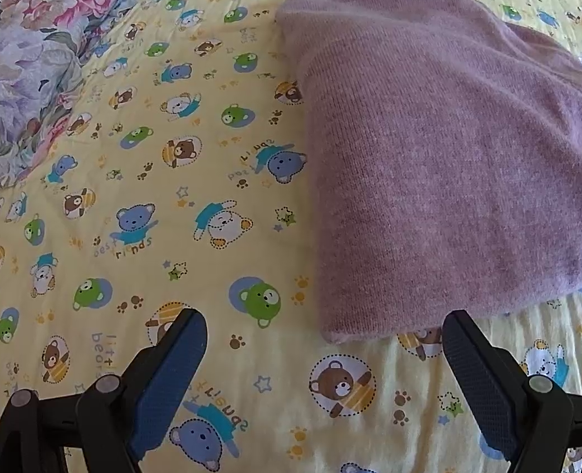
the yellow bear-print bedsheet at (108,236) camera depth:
8.1 in.
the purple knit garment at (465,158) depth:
5.5 in.
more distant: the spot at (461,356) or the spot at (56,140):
The spot at (56,140).
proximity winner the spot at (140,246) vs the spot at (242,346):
The spot at (242,346).
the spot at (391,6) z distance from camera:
9.0 in.
